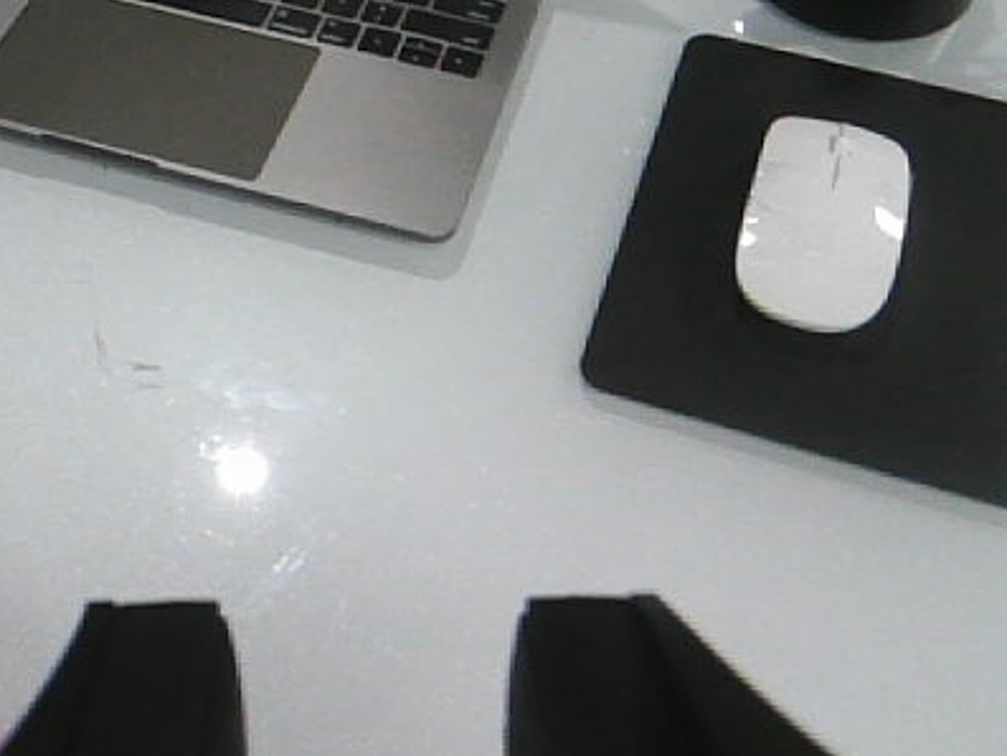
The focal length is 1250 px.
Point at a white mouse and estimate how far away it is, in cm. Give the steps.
Location: (828, 201)
Edge pixels: (748, 208), (901, 243)
Size in the image = sqrt((901 - 748)^2 + (243 - 208)^2) = 157 px
Actual size: about 5.6 cm
Depth = focal length * actual size / size in the image = 1250 * 5.6 / 157 = 44.6 cm
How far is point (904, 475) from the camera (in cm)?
43.7
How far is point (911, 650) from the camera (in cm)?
40.2
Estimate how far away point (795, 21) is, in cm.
57.7
